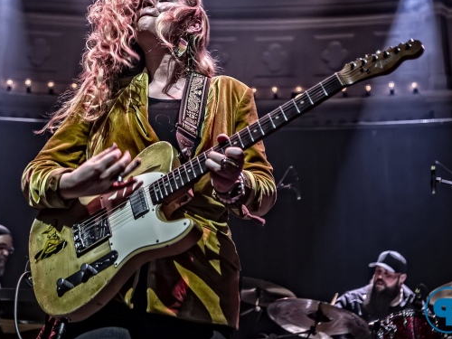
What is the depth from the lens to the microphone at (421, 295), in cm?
547.9
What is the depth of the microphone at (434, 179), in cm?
647.9
